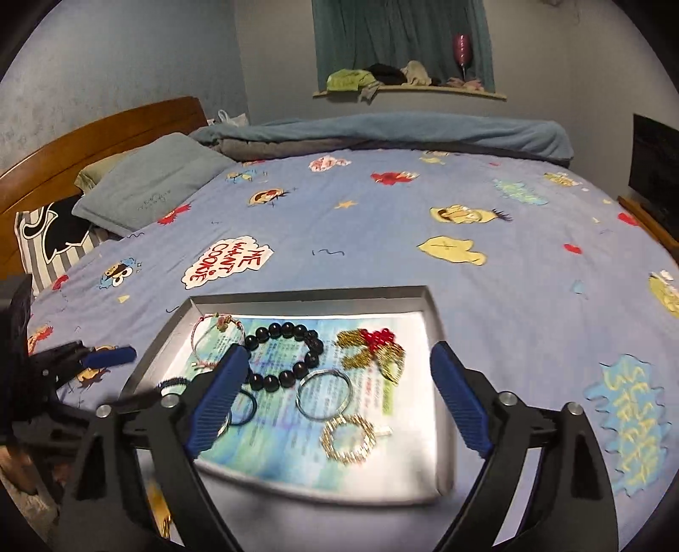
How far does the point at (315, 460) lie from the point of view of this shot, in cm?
The depth is 15.7 cm.
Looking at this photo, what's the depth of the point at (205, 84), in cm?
About 138.6 cm from the camera.
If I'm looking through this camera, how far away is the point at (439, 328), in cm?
It's about 20.2 cm away.
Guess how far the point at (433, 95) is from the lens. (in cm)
Estimated at 161.1 cm.
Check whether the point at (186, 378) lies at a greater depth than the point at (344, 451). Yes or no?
Yes
